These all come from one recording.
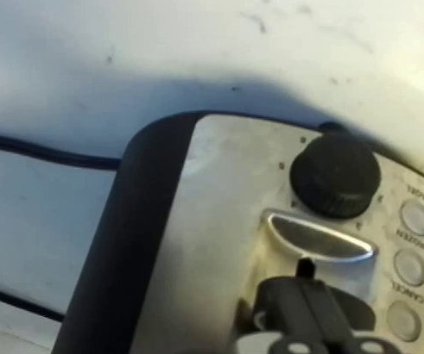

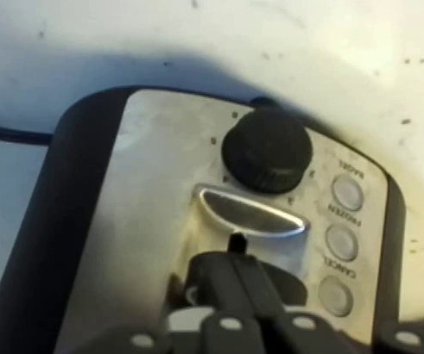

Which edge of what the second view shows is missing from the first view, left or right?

Right.

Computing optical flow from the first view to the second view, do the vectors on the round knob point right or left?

Left.

